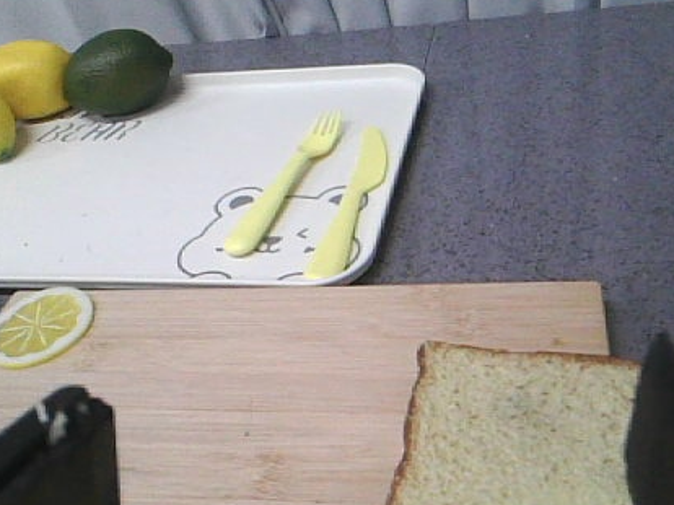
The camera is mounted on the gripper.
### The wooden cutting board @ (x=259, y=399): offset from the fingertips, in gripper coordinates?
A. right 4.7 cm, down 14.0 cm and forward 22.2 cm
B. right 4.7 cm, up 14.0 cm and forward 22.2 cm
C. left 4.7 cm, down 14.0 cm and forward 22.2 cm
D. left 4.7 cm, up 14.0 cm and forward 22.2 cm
C. left 4.7 cm, down 14.0 cm and forward 22.2 cm

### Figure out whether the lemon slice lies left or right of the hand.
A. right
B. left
B. left

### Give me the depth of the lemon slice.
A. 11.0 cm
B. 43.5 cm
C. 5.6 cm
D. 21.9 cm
B. 43.5 cm

